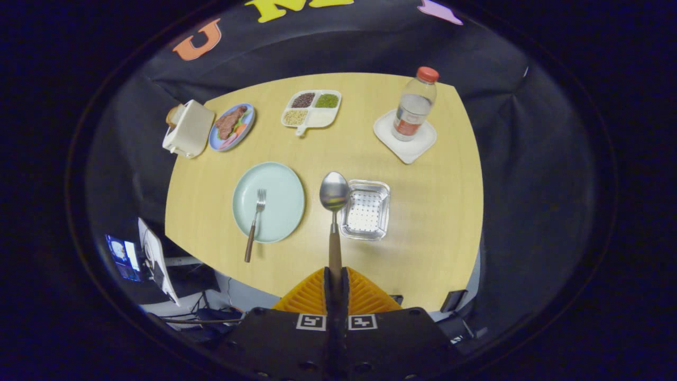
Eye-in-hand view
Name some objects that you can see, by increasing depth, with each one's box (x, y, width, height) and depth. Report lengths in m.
1. plastic bottle: [392, 67, 47, 74]; 0.217 m
2. white divided dish: [373, 110, 64, 54]; 0.360 m
3. light green plate: [233, 162, 72, 81]; 0.371 m
4. fork with brown handle: [244, 189, 22, 73]; 0.388 m
5. white divided dish: [280, 89, 62, 47]; 0.415 m
6. steak: [215, 105, 32, 35]; 0.428 m
7. blue oval plate: [208, 103, 47, 49]; 0.442 m

